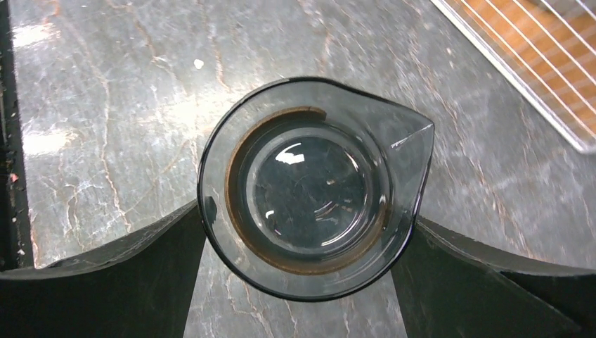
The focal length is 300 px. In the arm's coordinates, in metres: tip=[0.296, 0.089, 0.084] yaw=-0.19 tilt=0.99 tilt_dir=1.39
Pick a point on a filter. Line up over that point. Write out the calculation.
Filter: at (533, 35)
Going straight down, the gripper lands at: (292, 205)
Offset right in the image ≈ 0.169 m
Offset up in the image ≈ 0.116 m
Image right, in the arm's axes = (cos(yaw), sin(yaw)) = (cos(-0.19), sin(-0.19)) = (0.982, -0.189)
Image up, in the arm's axes = (-sin(yaw), cos(yaw)) = (0.189, 0.982)
Move = offset right × image right + offset up × image up = 0.169 × (0.982, -0.189) + 0.116 × (0.189, 0.982) = (0.188, 0.082) m
Goal = tip + move = (0.296, 0.089) + (0.188, 0.082) = (0.484, 0.171) m
Length of the move = √(0.188² + 0.082²) = 0.205 m
Already lined up (within 0.02 m)? 0.205 ≥ 0.02, so no
